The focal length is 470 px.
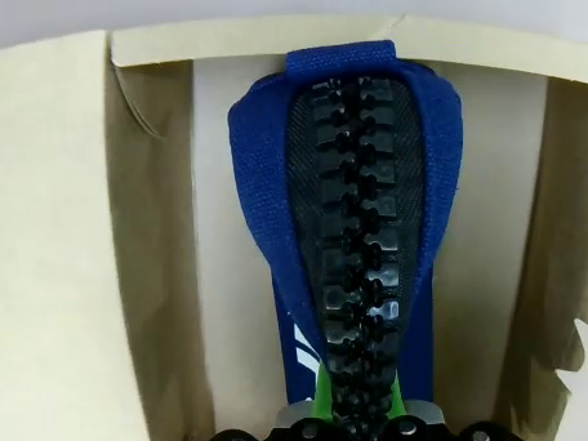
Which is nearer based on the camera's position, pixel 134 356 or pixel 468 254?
pixel 134 356

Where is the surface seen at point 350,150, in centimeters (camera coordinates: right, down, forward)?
(1.3, -1.6, 10.6)

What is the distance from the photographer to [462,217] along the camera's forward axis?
23.2cm

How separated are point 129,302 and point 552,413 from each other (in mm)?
188

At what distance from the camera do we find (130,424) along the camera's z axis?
0.185 m

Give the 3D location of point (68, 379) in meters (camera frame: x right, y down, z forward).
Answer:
(-0.103, 0.071, 0.188)

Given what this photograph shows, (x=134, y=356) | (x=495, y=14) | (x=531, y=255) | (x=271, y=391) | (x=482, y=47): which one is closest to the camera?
(x=482, y=47)

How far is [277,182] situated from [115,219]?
0.080m

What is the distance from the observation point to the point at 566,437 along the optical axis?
0.265 m

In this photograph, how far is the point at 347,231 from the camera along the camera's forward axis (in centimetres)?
10.2

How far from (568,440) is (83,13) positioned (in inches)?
16.27

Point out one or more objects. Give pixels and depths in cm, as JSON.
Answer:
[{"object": "box walls", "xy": [30, 266], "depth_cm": 17.6}]

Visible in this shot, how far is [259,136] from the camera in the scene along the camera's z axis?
0.371 feet

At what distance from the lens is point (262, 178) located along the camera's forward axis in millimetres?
111

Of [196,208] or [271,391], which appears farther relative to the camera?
[271,391]

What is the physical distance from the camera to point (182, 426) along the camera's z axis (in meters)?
0.228

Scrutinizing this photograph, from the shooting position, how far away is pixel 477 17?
7.98 inches

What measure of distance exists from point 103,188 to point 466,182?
17.0cm
